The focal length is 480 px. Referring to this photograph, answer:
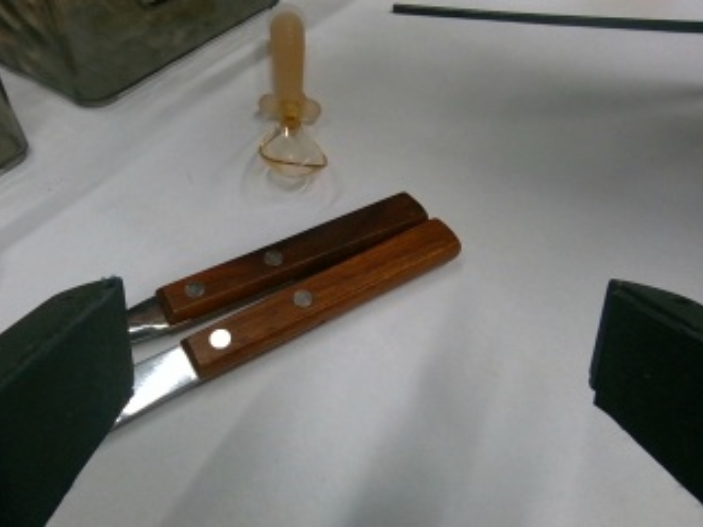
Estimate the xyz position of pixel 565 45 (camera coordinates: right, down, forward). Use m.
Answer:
(0.135, -0.138, 0.310)

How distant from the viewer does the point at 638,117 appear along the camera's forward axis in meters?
0.267

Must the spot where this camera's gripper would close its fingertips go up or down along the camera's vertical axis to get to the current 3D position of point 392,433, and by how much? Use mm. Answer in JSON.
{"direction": "down", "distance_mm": 40}

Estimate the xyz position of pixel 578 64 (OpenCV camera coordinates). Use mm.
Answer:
(136, -120, 295)

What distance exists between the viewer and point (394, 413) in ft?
0.454

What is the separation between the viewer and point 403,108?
236 millimetres

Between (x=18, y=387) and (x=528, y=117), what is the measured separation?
25.0 cm

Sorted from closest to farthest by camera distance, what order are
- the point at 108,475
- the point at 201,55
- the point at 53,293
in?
the point at 108,475 → the point at 53,293 → the point at 201,55

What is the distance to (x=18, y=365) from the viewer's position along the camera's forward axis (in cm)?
5.9

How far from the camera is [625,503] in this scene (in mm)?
134

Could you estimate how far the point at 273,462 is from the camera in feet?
0.407

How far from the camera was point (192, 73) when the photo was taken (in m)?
0.227

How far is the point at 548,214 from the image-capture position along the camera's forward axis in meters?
0.205

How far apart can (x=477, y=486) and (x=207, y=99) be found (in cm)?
19.0

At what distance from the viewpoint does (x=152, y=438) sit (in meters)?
0.122

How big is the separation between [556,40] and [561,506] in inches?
11.25

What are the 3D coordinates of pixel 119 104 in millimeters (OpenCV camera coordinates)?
(-103, -71, 204)

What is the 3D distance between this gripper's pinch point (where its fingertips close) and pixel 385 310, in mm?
48

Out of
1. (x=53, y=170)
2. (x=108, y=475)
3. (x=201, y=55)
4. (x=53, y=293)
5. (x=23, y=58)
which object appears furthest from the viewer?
(x=201, y=55)

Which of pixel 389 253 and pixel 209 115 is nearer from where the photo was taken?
pixel 389 253

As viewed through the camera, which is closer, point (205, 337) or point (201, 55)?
point (205, 337)

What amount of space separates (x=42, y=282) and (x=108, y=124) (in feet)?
0.272

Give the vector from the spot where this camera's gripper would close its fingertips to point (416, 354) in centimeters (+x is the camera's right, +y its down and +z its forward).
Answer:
(1.9, 2.1, 3.8)

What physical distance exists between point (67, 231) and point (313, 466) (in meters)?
0.114

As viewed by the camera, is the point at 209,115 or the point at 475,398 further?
the point at 209,115

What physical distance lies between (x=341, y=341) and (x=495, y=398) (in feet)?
0.162

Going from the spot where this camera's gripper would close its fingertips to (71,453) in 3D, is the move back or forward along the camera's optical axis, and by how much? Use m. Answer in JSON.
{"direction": "back", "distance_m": 0.043}
